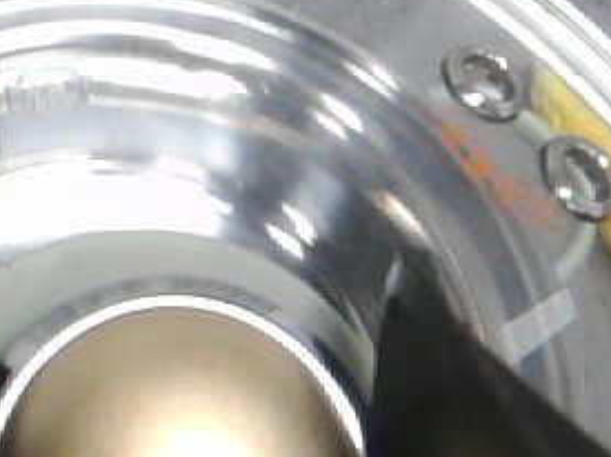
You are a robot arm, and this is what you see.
How long would a straight line from the spot at pixel (34, 38) to the spot at pixel (358, 356) be? Reply in plain English. Answer: In the real scene, the spot at pixel (34, 38) and the spot at pixel (358, 356) are separated by 0.090 m, point to point.
How long would a straight line from the spot at pixel (434, 367) to the spot at pixel (218, 160) be? Reply in plain English. Answer: In the real scene, the spot at pixel (434, 367) and the spot at pixel (218, 160) are separated by 0.090 m, point to point.
How long would a straight line from the spot at pixel (569, 129) to the spot at pixel (256, 340) be? Reply in plain English. Answer: In the real scene, the spot at pixel (569, 129) and the spot at pixel (256, 340) are separated by 0.097 m, point to point.
the camera and the spot at pixel (358, 356) less than 0.3 m apart? Reply YES or NO. Answer: YES.
